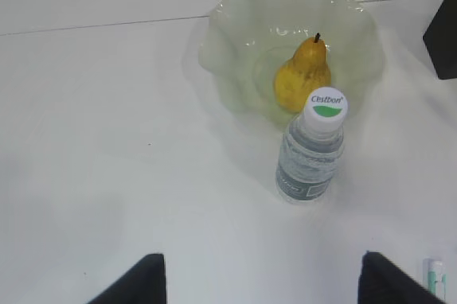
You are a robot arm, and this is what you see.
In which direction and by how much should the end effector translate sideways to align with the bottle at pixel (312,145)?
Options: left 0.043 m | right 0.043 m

right 0.043 m

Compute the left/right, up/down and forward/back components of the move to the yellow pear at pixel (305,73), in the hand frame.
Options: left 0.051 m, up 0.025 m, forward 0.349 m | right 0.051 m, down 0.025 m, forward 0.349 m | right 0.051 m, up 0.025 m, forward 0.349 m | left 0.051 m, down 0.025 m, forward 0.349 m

right 0.051 m, up 0.025 m, forward 0.349 m

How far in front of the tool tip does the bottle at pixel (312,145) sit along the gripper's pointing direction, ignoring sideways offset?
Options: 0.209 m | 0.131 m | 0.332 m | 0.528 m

0.209 m

